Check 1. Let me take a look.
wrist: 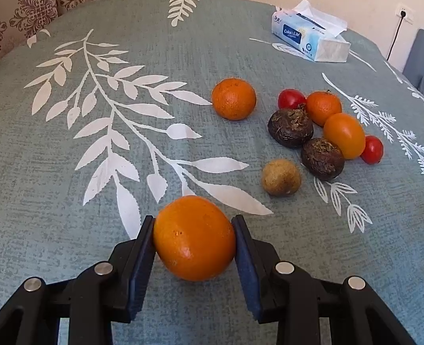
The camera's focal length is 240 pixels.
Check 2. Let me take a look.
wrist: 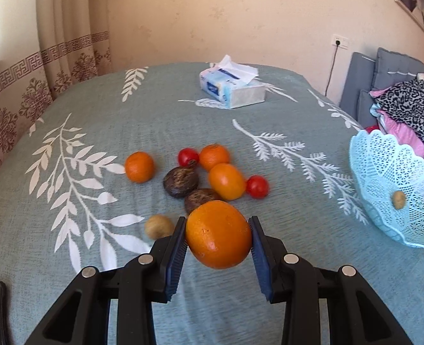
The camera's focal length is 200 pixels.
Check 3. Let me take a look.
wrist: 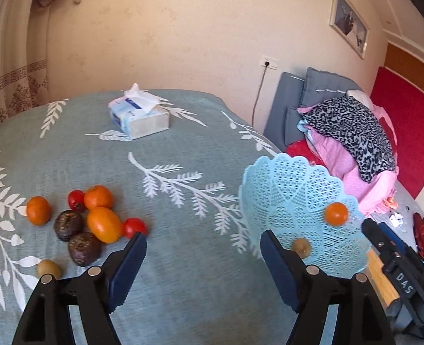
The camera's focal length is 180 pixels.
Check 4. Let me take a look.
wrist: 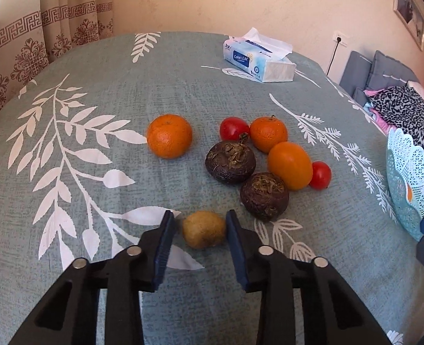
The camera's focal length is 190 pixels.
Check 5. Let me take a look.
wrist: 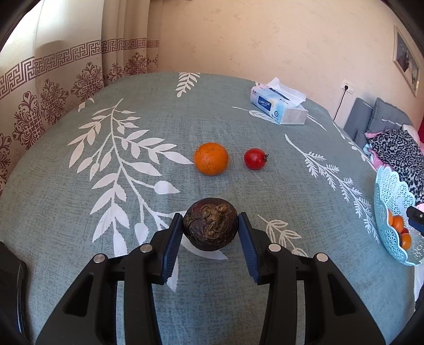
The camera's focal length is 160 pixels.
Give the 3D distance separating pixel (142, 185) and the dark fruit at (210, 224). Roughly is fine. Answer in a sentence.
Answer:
The distance of pixel (142, 185) from the dark fruit at (210, 224) is about 0.10 m.
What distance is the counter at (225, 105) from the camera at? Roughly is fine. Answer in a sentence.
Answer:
The z-distance from the camera to the counter at (225, 105) is 0.33 m.
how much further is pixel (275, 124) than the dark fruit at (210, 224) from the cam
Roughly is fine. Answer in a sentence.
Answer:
Taking the dark fruit at (210, 224) as the reference, pixel (275, 124) is farther away by 0.20 m.
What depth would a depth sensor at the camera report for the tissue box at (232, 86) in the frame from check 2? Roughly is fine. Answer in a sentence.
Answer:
The distance between the camera and the tissue box at (232, 86) in the frame from check 2 comes out to 0.34 m.
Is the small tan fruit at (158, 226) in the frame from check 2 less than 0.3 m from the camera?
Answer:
yes
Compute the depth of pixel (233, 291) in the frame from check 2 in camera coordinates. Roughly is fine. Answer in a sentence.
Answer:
From where the picture was taken, pixel (233, 291) in the frame from check 2 is about 0.15 m away.
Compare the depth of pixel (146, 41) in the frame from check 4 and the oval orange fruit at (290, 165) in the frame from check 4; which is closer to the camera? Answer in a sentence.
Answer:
Measured from the camera, the closer of pixel (146, 41) in the frame from check 4 and the oval orange fruit at (290, 165) in the frame from check 4 is the oval orange fruit at (290, 165) in the frame from check 4.
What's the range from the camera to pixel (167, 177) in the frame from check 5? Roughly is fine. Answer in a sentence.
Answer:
From where the picture was taken, pixel (167, 177) in the frame from check 5 is about 0.18 m away.
